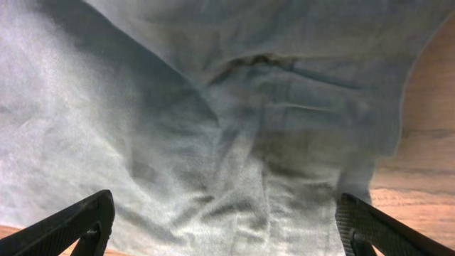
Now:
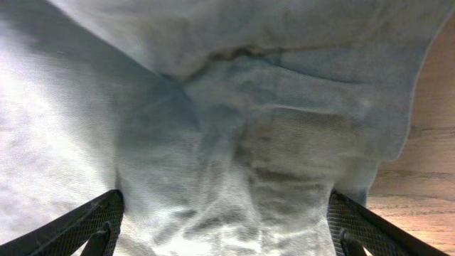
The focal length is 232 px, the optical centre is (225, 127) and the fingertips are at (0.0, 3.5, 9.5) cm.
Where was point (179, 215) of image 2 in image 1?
[198, 200]
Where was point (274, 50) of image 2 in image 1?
[289, 58]
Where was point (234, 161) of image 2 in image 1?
[250, 155]
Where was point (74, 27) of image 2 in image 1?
[112, 32]
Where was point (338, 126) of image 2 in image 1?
[342, 124]
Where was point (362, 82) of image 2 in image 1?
[361, 88]
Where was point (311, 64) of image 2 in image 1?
[319, 71]
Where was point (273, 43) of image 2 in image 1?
[288, 52]
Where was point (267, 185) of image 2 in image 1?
[278, 179]
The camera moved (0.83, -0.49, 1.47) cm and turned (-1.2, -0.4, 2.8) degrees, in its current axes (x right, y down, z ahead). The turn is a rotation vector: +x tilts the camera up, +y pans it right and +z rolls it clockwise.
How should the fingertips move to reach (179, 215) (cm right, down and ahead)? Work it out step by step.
In image 1: (198, 200)
Lens distortion: small
Without the rotation = (198, 200) rotated by (1.2, 0.4, -2.8) degrees = (203, 196)
Disparity in x = 203 - 179 = 24 px
Pixels from centre = 203 - 225 = -22 px
Depth = (focal length * move right - pixels from centre * move ahead) / disparity = (232 * 0.83 - (-22) * 1.47) / 24 = (192.56 - (-32.34)) / 24 = 224.9 / 24 = 9.4 cm
Right of the camera = (x - centre x) * depth / focal length = (179 - 225) * 9.4 / 232 = -1.9 cm
Down from the camera = (y - centre y) * depth / focal length = (215 - 127) * 9.4 / 232 = 3.6 cm
From the fingertips = (right, down, depth) - fingertips = (-1.9, 3.6, 9.4) - (0.0, 3.5, 9.5) = (-1.9, 0.1, -0.1) cm
Between the fingers? yes
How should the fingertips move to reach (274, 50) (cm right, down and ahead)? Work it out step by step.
In image 1: (289, 58)
Lens distortion: small
Without the rotation = (289, 58) rotated by (1.2, 0.4, -2.8) degrees = (288, 49)
Disparity in x = 288 - 274 = 14 px
Pixels from centre = 288 - 225 = 63 px
Depth = (focal length * move right - pixels from centre * move ahead) / disparity = (232 * 0.83 - 63 * 1.47) / 14 = (192.56 - 92.61) / 14 = 99.95 / 14 = 7.1 cm
Right of the camera = (x - centre x) * depth / focal length = (274 - 225) * 7.1 / 232 = 1.5 cm
Down from the camera = (y - centre y) * depth / focal length = (50 - 127) * 7.1 / 232 = -2.4 cm
From the fingertips = (right, down, depth) - fingertips = (1.5, -2.4, 7.1) - (0.0, 3.5, 9.5) = (1.5, -5.9, -2.4) cm
Between the fingers? no
